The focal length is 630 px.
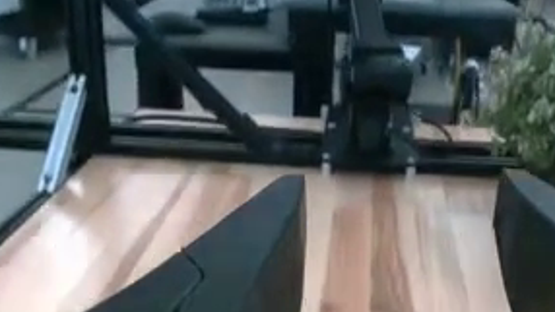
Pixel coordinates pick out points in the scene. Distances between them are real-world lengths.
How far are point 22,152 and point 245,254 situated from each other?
0.894 metres

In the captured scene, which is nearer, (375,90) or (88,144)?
(375,90)

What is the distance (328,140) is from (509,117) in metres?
0.269

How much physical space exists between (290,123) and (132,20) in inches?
11.44

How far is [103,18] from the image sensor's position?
0.833 metres

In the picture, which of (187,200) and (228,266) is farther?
(187,200)

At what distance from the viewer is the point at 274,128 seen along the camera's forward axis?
0.910m

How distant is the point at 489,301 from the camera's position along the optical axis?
1.842ft

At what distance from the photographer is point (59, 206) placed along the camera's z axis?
72.7cm

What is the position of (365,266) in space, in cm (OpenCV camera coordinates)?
(8.7, 10.6, 61.6)

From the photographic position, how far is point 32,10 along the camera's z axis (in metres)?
3.822

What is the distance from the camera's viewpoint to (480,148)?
843 millimetres

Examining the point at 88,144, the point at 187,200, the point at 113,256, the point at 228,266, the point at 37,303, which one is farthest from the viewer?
the point at 88,144

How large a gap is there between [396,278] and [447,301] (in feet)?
0.174

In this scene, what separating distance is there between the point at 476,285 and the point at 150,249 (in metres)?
0.316

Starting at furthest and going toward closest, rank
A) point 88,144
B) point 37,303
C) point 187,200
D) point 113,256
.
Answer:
point 88,144 > point 187,200 > point 113,256 > point 37,303

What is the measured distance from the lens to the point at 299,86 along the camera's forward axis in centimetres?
122.7

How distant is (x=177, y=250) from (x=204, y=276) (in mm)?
586

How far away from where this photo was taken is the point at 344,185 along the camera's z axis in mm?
775

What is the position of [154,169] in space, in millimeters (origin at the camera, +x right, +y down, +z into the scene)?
(-152, 15, 818)

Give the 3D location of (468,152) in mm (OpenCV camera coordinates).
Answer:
(259, -5, 831)

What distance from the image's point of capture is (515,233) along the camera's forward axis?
0.093m

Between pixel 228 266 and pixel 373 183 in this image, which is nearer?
pixel 228 266
